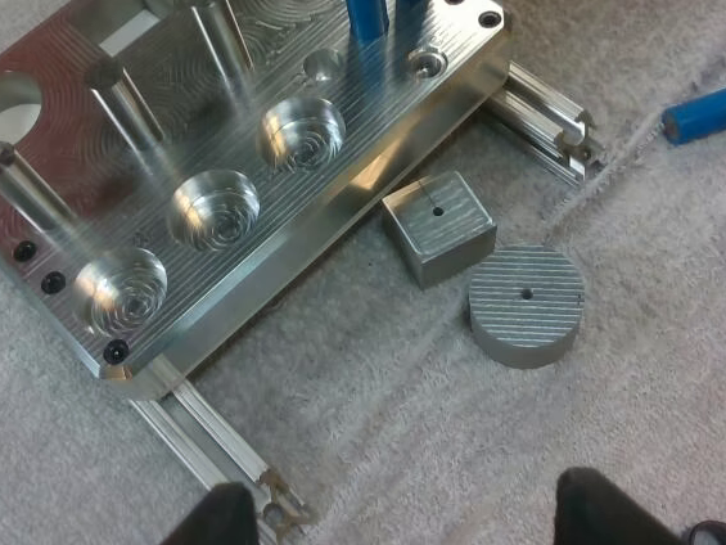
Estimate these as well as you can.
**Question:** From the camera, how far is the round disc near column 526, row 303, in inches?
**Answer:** Around 13.2in.

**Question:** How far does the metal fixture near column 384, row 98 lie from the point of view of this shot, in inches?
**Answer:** Around 14.0in.

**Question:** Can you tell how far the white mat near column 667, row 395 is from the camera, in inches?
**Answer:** Around 13.3in.

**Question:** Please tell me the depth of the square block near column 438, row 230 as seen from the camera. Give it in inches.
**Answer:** Around 14.0in.

